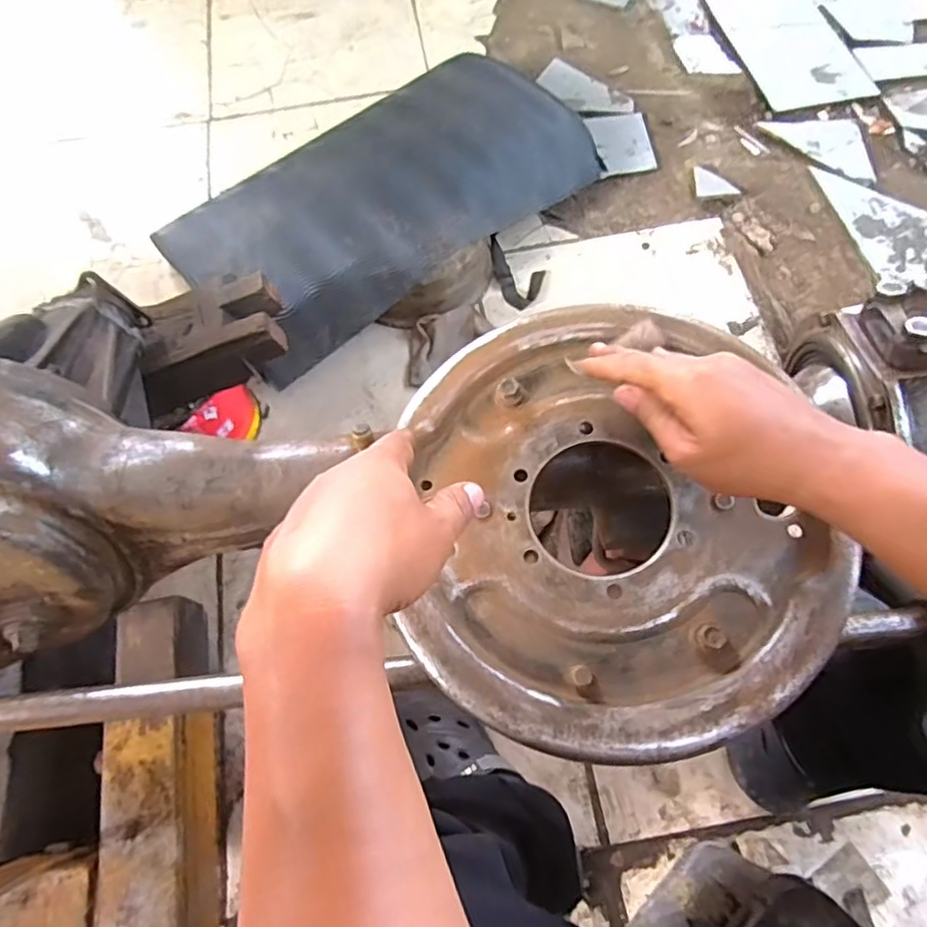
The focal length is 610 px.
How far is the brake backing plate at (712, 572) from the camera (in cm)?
40.1
